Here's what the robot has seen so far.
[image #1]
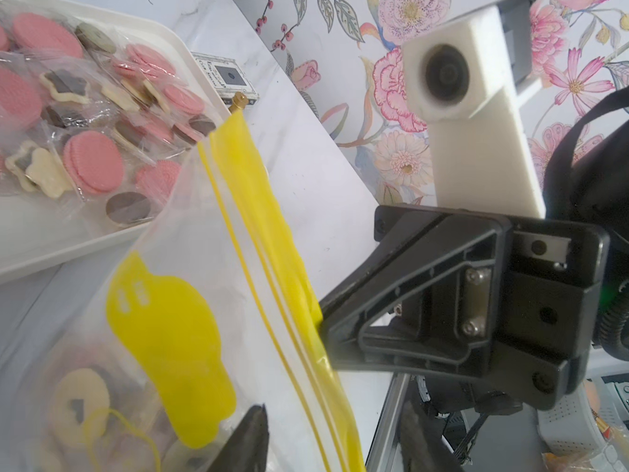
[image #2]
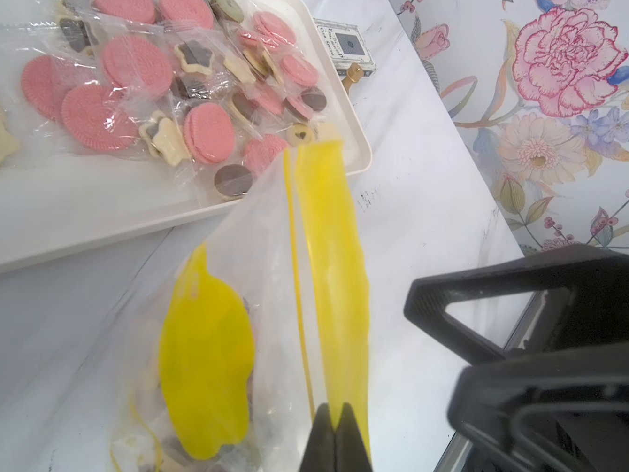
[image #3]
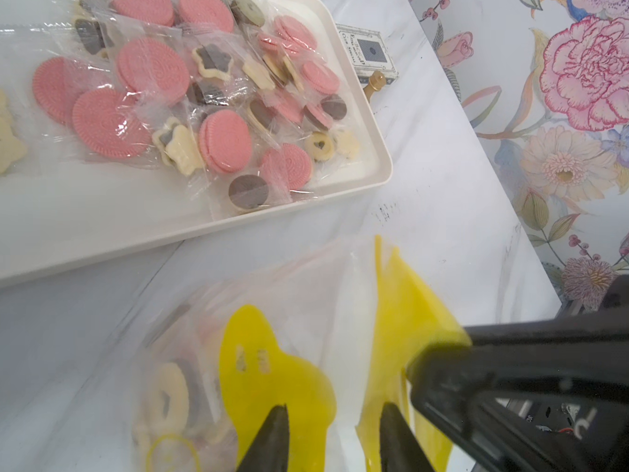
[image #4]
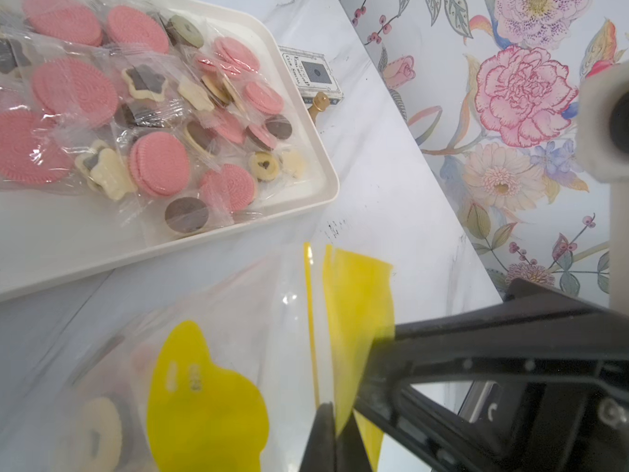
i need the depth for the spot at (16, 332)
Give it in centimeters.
18.7 centimetres
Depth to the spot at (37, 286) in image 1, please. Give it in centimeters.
21.8 centimetres
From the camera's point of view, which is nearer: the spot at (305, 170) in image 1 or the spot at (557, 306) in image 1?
The spot at (557, 306) in image 1
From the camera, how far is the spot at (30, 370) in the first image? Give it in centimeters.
19.7 centimetres
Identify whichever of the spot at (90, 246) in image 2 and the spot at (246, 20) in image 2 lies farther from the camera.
The spot at (246, 20) in image 2
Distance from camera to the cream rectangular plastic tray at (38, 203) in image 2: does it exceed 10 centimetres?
Yep
